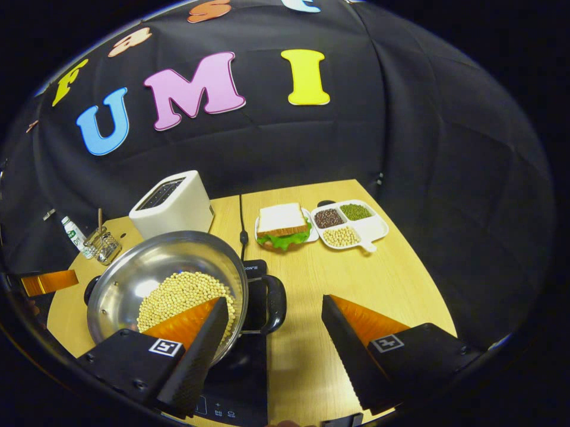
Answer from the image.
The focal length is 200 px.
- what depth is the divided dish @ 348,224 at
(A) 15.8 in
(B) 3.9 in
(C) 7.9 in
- A
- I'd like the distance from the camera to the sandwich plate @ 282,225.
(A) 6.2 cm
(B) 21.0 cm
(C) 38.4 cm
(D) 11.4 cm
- C
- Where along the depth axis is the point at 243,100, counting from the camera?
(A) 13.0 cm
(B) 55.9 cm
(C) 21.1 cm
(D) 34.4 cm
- B
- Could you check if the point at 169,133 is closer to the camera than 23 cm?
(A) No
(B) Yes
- A
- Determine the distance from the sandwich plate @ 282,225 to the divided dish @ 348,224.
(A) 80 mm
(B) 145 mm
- B
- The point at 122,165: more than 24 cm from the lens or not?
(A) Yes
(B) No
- A
